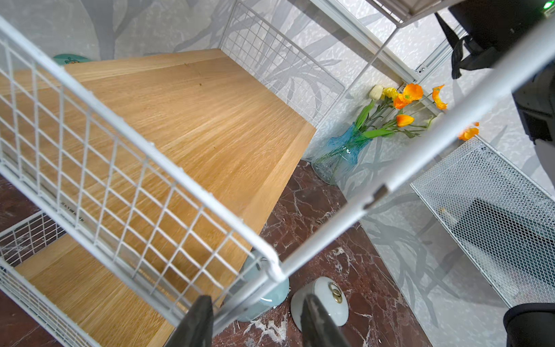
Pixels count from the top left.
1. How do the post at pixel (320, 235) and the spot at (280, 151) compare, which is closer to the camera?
The post at pixel (320, 235).
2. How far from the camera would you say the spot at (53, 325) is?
228 mm.
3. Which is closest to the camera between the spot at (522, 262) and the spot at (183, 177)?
The spot at (183, 177).
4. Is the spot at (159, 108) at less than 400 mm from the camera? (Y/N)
Y.
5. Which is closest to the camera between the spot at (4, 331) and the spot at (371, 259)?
The spot at (4, 331).
